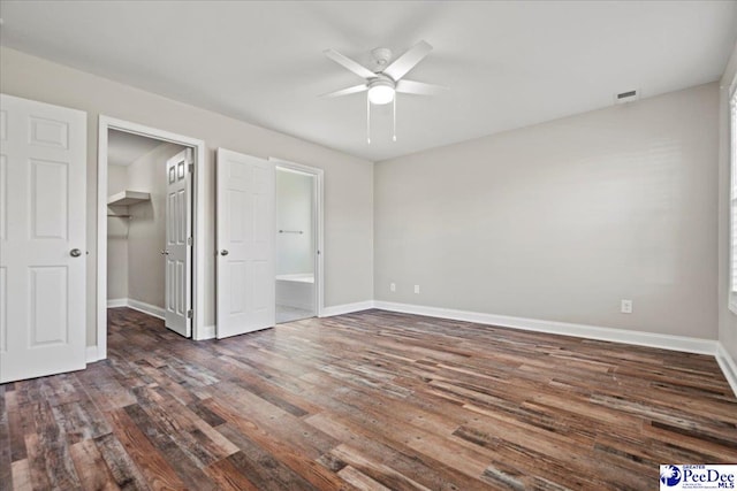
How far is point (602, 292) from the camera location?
3.64 meters

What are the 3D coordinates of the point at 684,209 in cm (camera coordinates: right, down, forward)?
(298, -34, 322)

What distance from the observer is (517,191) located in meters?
4.27

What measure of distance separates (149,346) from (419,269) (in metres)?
3.54

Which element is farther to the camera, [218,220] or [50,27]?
[218,220]

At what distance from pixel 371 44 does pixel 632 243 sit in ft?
10.5

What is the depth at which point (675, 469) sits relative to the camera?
1.47 m

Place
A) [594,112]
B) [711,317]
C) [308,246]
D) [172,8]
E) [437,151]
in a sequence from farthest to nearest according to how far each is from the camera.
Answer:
[308,246] → [437,151] → [594,112] → [711,317] → [172,8]

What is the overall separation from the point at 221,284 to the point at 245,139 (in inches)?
68.7

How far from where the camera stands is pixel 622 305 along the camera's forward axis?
11.6ft

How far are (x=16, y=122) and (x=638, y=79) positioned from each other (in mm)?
5033

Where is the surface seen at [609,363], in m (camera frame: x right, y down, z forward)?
(2.02, 0.99, 2.86)

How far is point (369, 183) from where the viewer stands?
19.0 ft

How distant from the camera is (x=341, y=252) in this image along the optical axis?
5.27 metres

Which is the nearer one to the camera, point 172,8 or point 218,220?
point 172,8

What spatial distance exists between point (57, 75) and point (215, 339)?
2710 mm

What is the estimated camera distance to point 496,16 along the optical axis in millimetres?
2221

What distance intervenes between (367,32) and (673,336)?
3.84m

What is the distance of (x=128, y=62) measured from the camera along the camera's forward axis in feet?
9.04

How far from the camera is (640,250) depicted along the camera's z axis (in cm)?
343

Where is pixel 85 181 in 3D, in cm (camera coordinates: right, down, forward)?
(-234, -53, 283)

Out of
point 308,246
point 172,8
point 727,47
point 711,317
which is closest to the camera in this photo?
point 172,8
